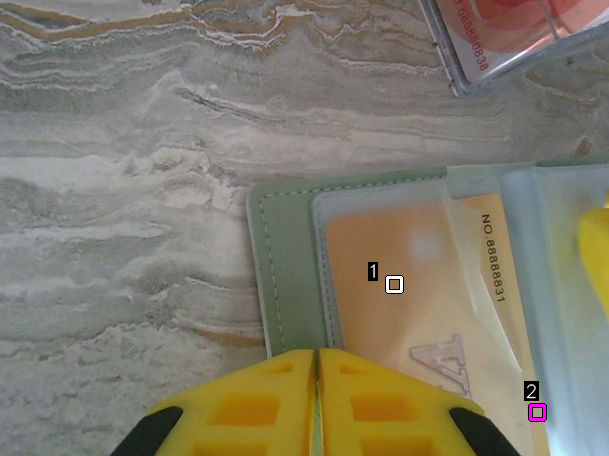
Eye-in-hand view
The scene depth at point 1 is 9.7 cm.
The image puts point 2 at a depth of 10.8 cm.
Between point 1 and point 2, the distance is 5.9 cm.
